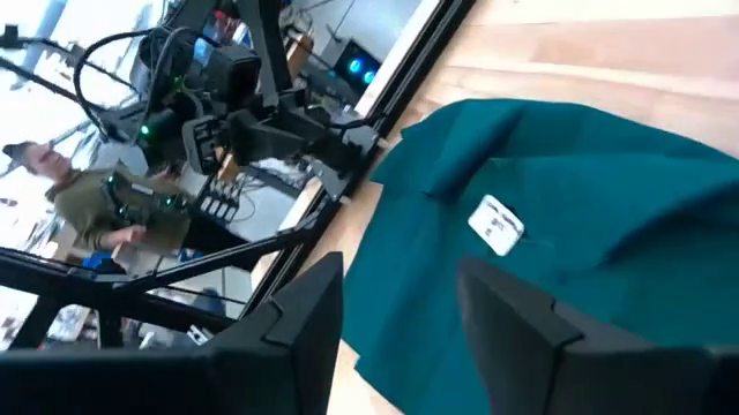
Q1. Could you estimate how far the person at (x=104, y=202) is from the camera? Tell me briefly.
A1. From where the picture was taken, the person at (x=104, y=202) is about 197.7 cm away.

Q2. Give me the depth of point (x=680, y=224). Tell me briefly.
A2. Point (x=680, y=224) is at a depth of 22.6 cm.

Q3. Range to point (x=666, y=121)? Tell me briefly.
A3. Point (x=666, y=121) is at a depth of 26.0 cm.

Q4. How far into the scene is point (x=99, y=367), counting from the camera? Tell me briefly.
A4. Point (x=99, y=367) appears at a camera distance of 3.4 cm.

